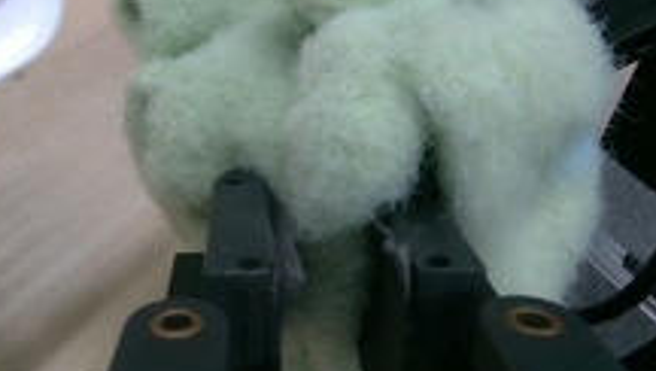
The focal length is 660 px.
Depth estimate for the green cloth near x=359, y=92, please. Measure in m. 0.077 metres, roughly.
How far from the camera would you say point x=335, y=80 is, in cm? Estimated at 7.8 centimetres.
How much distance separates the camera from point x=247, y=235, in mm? Point x=247, y=235 sits about 77 millimetres away.
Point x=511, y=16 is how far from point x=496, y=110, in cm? Estimated: 1.4 centimetres.
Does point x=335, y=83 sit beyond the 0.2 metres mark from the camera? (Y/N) N.
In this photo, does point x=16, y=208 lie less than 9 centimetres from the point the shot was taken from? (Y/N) N.
